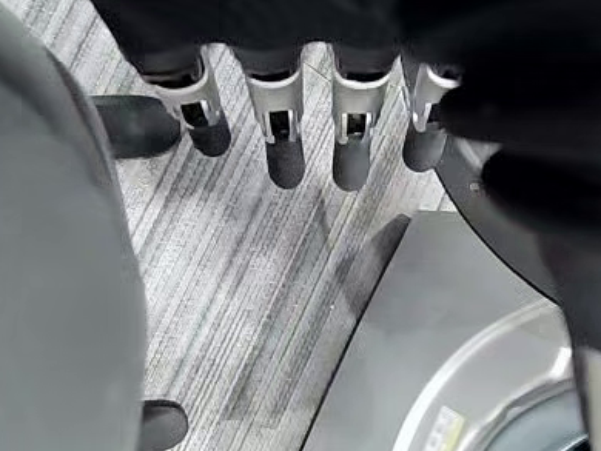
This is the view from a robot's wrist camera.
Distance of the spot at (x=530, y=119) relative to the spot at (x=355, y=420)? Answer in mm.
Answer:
Approximately 540 millimetres.
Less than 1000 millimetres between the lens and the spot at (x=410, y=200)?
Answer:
Yes.
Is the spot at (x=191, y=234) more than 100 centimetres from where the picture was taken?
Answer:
No.
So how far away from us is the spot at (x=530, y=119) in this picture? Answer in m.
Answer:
Roughly 0.060 metres from the viewpoint.
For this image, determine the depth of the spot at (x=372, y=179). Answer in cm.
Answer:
Close to 62.9 centimetres.
